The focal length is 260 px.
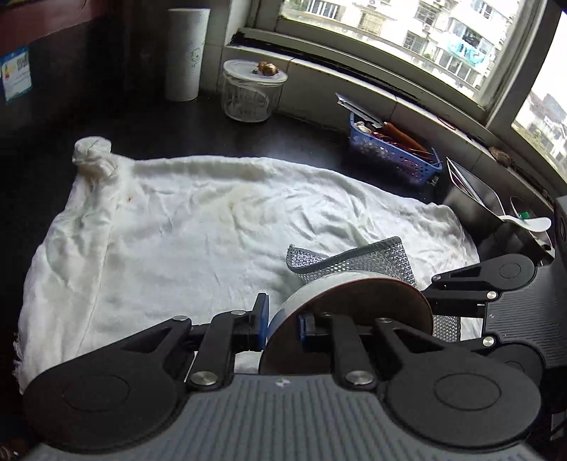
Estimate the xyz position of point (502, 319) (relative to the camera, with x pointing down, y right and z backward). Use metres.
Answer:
(0.049, 0.132, -0.111)

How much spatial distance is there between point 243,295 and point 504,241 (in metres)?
0.473

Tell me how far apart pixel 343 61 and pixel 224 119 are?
246mm

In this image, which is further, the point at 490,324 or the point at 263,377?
the point at 490,324

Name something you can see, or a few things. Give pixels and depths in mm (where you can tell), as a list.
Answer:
- white spoon (528, 223)
- dark worktop (301, 142): 397 mm
- white cloth (184, 231): 239 mm
- bowl (340, 294)

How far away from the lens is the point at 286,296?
223 mm

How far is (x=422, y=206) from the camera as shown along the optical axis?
1.130 ft

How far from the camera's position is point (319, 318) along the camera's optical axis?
0.364 feet

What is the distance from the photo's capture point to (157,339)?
8.0 cm

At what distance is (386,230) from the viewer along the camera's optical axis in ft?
1.004

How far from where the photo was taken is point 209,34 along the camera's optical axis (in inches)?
14.33

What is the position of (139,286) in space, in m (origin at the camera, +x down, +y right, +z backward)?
(0.041, -0.116, -0.193)

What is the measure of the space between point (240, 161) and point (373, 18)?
0.417 m

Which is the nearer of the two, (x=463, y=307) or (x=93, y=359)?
(x=93, y=359)

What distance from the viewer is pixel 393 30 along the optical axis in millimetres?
372

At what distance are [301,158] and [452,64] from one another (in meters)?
0.406

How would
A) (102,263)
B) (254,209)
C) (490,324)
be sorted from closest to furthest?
(490,324)
(102,263)
(254,209)

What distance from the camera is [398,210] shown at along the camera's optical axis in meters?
0.334
